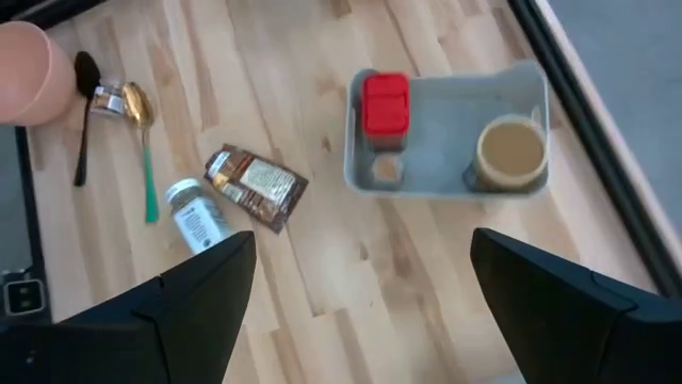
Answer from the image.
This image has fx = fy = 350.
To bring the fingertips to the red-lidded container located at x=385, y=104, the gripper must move 4 centimeters to the right, 1 centimeter up and 27 centimeters forward.
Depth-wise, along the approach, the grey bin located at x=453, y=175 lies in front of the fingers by 30 centimeters.
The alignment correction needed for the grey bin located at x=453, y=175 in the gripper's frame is 12 centimeters to the right and 7 centimeters down.
